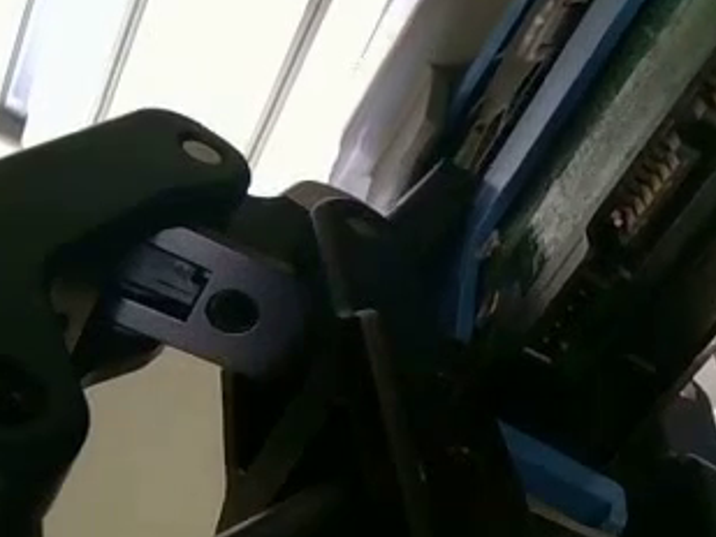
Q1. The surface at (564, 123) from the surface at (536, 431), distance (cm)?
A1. 4 centimetres.

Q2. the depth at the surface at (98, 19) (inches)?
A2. 10 inches.

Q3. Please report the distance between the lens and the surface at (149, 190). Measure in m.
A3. 0.10 metres.

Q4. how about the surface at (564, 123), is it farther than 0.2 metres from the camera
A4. Nope.

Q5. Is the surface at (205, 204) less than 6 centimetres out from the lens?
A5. Nope.

